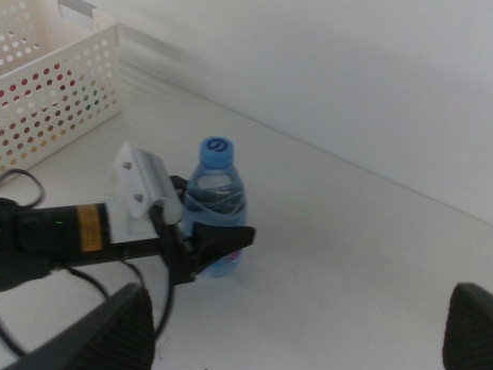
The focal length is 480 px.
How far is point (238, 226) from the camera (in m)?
0.48
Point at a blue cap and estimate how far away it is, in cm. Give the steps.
Position in the image: (216, 155)
Edge pixels: (200, 152), (233, 152)
Apparent size = 233 - 200 = 33 px
True size ~ 3.1 cm
Depth = focal length * true size / apparent size = 480 * 3.1 / 33 = 45.1 cm
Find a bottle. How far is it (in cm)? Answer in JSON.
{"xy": [216, 195], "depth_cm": 45.9}
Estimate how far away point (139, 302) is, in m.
0.11
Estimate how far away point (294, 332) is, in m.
0.50
